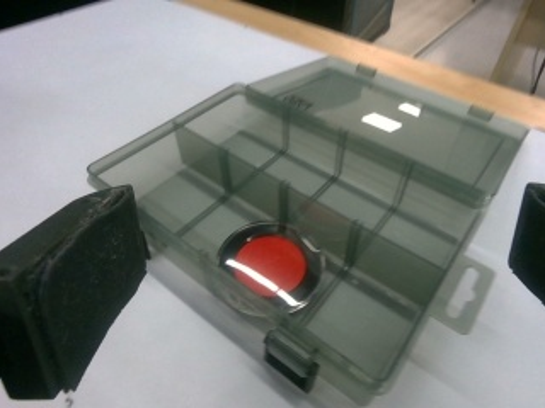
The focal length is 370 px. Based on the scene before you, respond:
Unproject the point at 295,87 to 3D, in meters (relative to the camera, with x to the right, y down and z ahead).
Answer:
(0.022, -0.108, 0.343)

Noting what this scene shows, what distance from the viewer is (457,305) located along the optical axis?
16.8 centimetres

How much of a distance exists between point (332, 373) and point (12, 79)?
0.412m

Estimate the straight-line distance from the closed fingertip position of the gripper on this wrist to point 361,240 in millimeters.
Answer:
91

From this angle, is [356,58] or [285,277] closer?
[285,277]

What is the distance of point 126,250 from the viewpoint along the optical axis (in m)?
0.079

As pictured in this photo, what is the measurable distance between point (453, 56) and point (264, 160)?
2.118 meters

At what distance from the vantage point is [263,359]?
18.3 centimetres

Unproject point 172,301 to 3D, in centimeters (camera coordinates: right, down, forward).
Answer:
(-5.4, 5.4, 20.6)

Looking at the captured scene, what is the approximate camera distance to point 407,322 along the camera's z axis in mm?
192

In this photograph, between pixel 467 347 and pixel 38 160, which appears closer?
pixel 467 347

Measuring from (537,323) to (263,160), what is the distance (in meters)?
0.205

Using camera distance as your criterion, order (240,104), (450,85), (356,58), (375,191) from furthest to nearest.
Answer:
(356,58) → (450,85) → (240,104) → (375,191)

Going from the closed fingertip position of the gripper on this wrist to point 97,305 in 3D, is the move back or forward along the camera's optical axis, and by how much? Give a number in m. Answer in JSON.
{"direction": "back", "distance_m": 0.041}

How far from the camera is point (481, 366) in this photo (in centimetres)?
17.7

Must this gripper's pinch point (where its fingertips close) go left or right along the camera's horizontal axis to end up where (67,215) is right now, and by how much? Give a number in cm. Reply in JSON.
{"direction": "left", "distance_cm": 5.5}

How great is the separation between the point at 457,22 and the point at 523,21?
1.270m

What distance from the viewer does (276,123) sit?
285mm

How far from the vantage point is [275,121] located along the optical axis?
28.5 centimetres

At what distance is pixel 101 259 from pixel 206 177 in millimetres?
204

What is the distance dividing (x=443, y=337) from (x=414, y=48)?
7.268 feet

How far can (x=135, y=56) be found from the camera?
41.6 cm

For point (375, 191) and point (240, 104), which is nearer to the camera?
point (375, 191)

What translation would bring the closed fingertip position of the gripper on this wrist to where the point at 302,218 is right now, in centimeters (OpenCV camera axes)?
(0.1, 0.2, 10.9)

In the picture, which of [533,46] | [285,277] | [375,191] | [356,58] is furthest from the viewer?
[533,46]

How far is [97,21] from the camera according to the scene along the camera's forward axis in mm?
489

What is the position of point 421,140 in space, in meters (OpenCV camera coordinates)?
(0.125, -0.053, 0.301)
